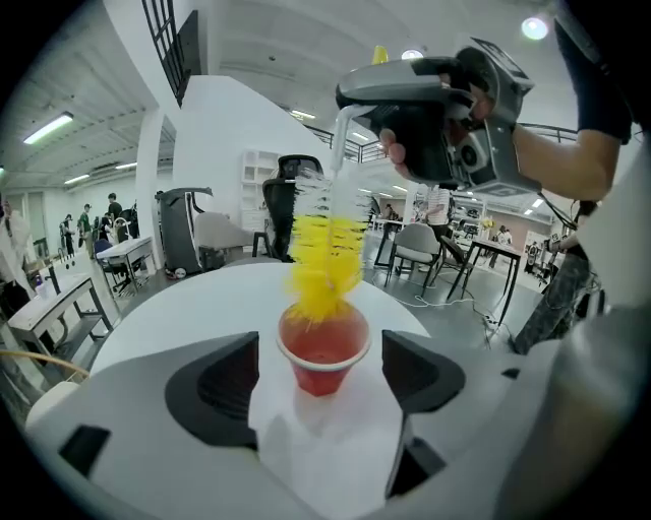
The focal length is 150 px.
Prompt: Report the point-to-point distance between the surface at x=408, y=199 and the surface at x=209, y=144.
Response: 5.12m

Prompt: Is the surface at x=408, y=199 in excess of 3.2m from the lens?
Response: yes

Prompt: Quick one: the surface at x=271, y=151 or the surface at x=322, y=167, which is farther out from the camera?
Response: the surface at x=322, y=167

